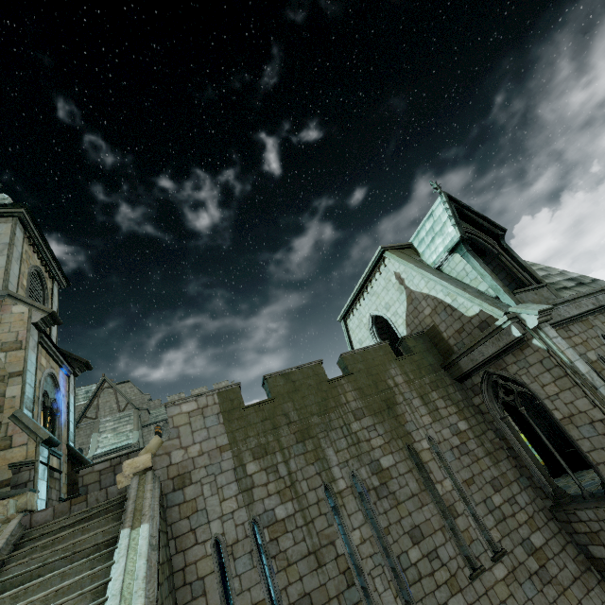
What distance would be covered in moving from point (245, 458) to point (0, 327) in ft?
32.5

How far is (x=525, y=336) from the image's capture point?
980cm

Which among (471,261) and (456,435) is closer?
(456,435)

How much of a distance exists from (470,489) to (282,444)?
6403mm

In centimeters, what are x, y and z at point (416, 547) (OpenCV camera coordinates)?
(323, 696, 858)

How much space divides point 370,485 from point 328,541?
195 cm

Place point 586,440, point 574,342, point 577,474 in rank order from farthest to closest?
point 577,474
point 574,342
point 586,440

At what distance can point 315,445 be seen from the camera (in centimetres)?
960

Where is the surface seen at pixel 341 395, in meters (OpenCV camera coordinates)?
(1.41, 3.34, 10.86)

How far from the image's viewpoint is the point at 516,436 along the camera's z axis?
10867 mm

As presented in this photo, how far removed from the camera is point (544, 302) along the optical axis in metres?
11.0

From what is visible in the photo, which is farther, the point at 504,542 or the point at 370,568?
the point at 504,542

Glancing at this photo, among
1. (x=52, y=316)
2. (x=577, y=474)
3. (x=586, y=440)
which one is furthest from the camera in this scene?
(x=577, y=474)

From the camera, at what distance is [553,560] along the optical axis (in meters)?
9.15

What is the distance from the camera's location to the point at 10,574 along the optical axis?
18.9ft

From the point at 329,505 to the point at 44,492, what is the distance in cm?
830

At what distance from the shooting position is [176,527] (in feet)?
25.0

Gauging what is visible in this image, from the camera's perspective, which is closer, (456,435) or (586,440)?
(586,440)

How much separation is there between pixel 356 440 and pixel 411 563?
3.36 metres

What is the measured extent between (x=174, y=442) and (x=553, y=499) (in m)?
12.3

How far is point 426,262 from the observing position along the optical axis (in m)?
13.9

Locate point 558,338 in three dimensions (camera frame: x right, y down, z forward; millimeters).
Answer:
(8024, 1142, 9492)

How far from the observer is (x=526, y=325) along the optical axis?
9.82 metres
